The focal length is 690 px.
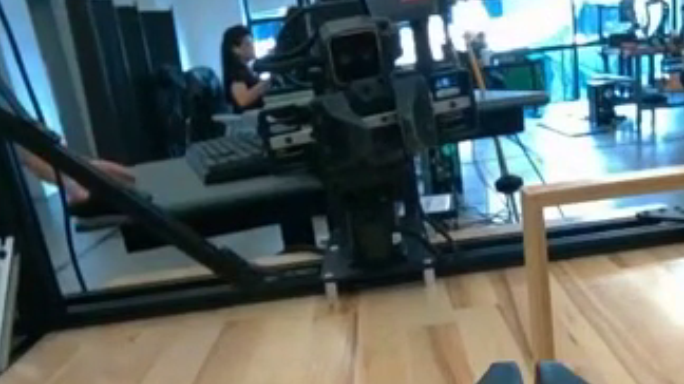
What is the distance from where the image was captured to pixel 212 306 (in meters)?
0.770

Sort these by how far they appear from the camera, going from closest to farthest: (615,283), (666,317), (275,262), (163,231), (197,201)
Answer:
(666,317) → (615,283) → (163,231) → (275,262) → (197,201)

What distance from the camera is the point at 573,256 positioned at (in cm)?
74.2

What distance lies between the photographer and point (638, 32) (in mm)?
4712

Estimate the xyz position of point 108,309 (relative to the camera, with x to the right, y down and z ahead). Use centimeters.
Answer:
(-24.5, 12.8, 77.8)

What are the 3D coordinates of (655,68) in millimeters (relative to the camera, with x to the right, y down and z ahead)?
(2234, -899, 4698)

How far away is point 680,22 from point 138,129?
11.815 feet

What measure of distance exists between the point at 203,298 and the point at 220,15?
4.412 m

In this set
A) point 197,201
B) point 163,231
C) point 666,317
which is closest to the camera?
point 666,317

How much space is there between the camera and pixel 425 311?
659mm

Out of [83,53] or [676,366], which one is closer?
[676,366]

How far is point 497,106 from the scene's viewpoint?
1171 millimetres

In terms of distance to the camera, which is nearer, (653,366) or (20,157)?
(653,366)

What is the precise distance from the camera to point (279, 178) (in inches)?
43.90

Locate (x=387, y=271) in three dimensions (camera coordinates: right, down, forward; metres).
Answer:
(0.050, 0.086, 0.742)

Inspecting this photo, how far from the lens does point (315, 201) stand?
1.059m

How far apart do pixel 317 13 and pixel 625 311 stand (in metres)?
0.390

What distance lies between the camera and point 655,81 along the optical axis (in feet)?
15.236

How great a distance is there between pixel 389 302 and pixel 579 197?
0.370 meters

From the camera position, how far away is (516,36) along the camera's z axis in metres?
4.840

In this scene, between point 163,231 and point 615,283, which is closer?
point 615,283

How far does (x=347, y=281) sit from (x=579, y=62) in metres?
4.539

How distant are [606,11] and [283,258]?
4.587 m
